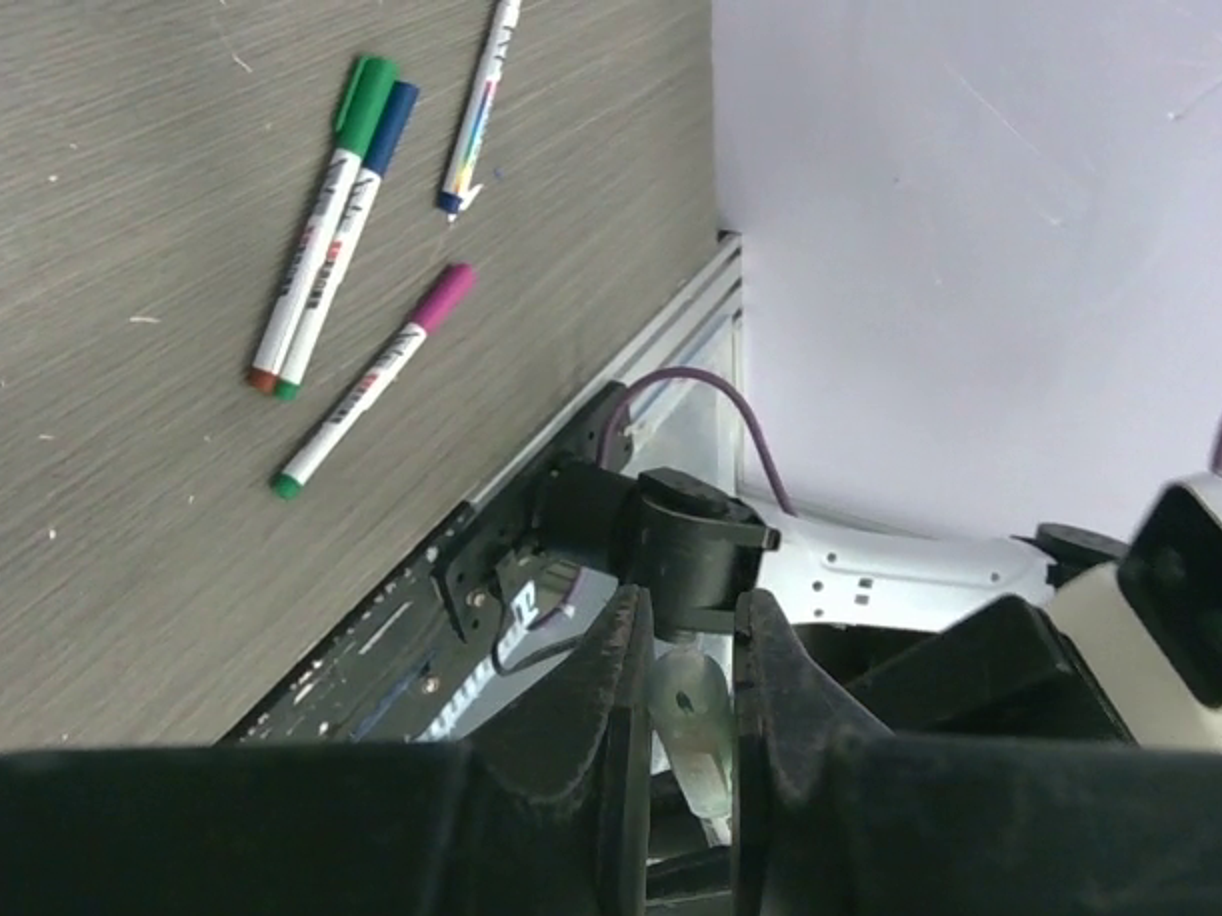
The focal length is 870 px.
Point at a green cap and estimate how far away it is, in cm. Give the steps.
Pixel: (375, 71)
Opposite edges: (344, 149), (381, 59)
Size in the image = sqrt((381 - 344)^2 + (149 - 59)^2) = 97 px
Physical size ≈ 3.9 cm
Depth = focal length * physical size / size in the image = 870 * 3.9 / 97 = 35.0 cm
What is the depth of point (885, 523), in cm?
86.4
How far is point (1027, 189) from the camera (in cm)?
60.9
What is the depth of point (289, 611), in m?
0.39
